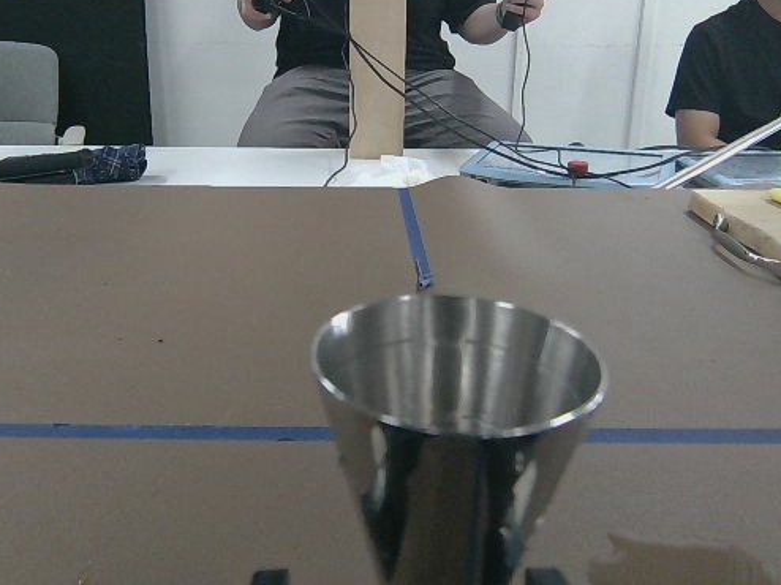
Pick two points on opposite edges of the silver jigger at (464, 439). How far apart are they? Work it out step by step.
Actual size ≈ 4.1 cm
Edges: (335, 439), (579, 439)
Size in the image = 579 - 335 = 244 px
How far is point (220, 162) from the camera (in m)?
1.267
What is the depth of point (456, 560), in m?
0.129
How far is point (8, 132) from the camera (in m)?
2.233
